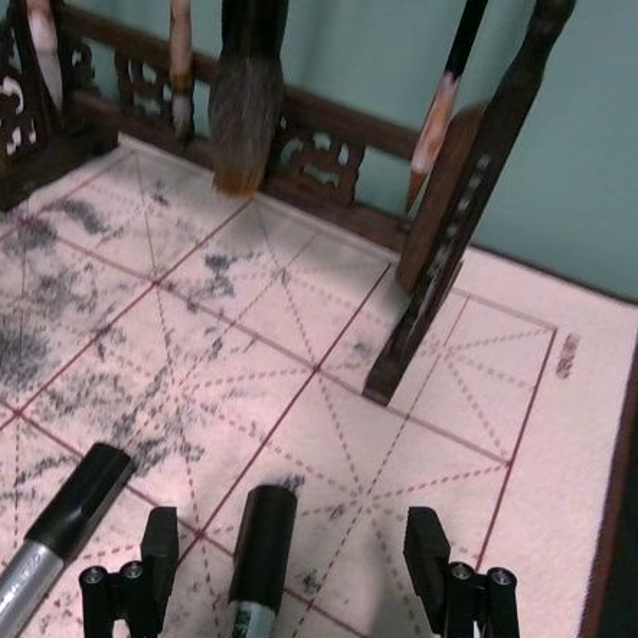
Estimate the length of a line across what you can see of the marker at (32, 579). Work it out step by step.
Physical span ≈ 1.7 cm
Endpoints: (9, 563), (48, 591)
Span in the image = √((48 - 9)² + (591 - 563)²) = 48 px
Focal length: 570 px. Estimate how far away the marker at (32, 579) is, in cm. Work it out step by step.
Distance from the camera = focal length × physical span / span in the image = 570 × 1.7 / 48 = 20.2 cm
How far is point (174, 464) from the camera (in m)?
0.25
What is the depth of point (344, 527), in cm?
23.3
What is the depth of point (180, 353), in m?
0.29
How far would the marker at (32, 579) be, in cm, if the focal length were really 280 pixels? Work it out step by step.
Distance from the camera = focal length × physical span / span in the image = 280 × 1.7 / 48 = 9.9 cm
